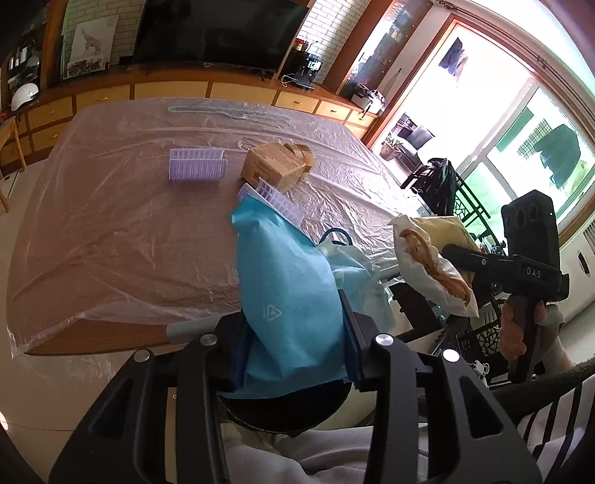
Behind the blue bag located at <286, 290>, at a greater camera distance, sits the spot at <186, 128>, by 0.226 meters.
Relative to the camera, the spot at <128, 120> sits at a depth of 0.273 meters.
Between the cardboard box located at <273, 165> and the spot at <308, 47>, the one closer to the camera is the cardboard box located at <273, 165>.
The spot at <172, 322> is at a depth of 0.164 meters.
